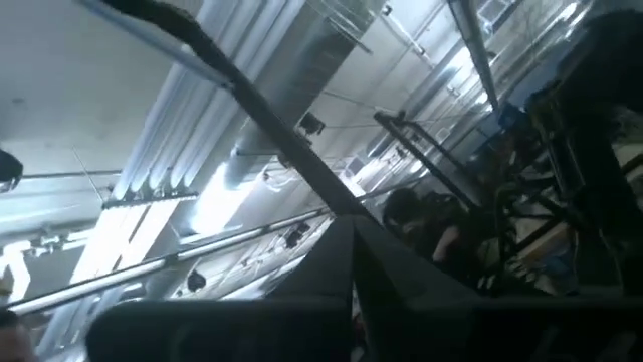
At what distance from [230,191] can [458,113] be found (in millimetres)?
2734

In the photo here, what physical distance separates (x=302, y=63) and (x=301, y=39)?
0.173 metres

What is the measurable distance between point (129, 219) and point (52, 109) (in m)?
0.827

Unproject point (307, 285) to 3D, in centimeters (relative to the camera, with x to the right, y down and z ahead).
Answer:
(-0.2, 2.1, 6.4)

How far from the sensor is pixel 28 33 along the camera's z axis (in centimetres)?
147.6

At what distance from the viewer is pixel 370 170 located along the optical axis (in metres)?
3.999

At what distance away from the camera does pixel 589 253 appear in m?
0.304

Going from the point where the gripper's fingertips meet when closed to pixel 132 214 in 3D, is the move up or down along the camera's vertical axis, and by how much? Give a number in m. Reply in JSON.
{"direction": "down", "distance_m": 0.233}

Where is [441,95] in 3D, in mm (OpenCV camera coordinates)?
(1409, -965, 3786)

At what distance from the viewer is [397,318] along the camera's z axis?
0.063 meters

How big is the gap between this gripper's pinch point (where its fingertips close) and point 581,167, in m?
0.320

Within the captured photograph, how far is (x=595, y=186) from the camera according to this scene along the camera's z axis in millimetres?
306

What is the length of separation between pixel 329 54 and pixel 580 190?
2.088 meters

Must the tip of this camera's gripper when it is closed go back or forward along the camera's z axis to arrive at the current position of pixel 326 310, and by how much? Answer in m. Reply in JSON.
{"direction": "back", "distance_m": 0.072}

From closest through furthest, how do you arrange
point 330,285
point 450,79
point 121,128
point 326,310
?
point 326,310 < point 330,285 < point 121,128 < point 450,79

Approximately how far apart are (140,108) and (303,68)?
1.089m

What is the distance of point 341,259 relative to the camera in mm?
76

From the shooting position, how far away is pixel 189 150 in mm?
2199

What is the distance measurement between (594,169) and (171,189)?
8.045 ft

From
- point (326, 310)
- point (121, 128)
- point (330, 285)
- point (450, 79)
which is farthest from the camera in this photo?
point (450, 79)

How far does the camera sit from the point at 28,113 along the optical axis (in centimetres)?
172.4

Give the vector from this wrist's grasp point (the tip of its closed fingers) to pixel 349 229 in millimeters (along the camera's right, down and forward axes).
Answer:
(-2, -3, -12)

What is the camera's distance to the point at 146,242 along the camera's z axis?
2497 mm

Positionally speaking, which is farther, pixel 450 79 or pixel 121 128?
pixel 450 79

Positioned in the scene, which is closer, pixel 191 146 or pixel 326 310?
pixel 326 310

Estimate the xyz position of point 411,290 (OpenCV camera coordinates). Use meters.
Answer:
(0.018, 0.022, 0.063)
